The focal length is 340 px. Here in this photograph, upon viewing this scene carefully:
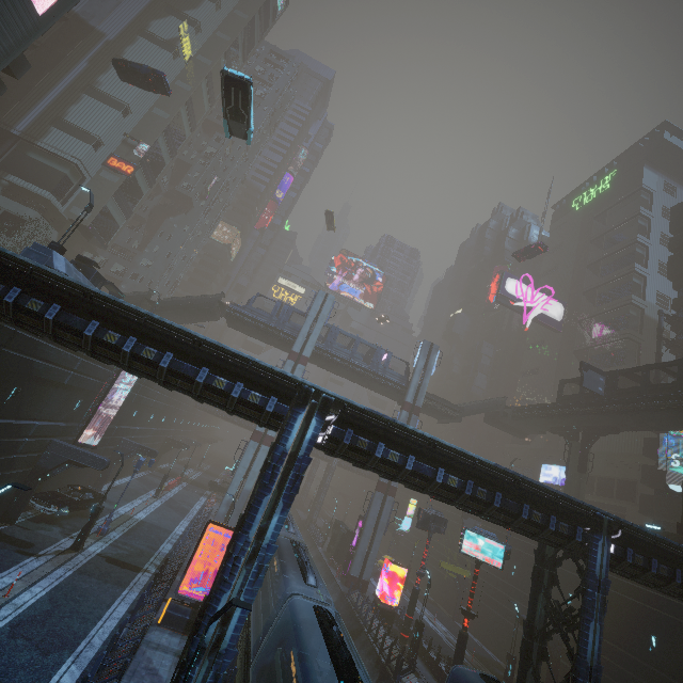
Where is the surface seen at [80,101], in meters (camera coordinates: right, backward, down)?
(-31.23, -40.88, -28.68)

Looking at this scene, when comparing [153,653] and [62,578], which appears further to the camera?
[62,578]

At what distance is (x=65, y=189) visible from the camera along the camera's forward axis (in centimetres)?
3975

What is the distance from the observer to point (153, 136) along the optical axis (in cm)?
4531

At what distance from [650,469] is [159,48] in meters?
77.5

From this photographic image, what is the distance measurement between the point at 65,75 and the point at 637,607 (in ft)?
247

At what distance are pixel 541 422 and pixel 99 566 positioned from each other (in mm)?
43224

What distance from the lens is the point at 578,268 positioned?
215 feet

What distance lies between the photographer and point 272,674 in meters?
12.4

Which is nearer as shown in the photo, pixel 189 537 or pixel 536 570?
pixel 536 570

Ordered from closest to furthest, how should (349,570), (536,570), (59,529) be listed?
1. (536,570)
2. (59,529)
3. (349,570)

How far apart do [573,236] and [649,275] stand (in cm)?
2076

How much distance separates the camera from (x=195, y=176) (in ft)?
200

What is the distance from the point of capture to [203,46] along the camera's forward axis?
51.0 m

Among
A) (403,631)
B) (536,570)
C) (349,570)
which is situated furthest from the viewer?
(349,570)

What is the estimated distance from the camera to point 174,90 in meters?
47.9

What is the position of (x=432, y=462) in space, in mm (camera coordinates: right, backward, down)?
(3678, -13766, 4882)

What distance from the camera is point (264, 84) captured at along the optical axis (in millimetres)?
73625

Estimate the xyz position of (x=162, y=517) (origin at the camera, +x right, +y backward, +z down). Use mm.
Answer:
(-16570, -31656, 16273)

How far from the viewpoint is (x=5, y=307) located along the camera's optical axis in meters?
11.5

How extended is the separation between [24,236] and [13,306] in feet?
102

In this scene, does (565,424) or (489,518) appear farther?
(565,424)

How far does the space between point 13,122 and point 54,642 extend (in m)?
51.1
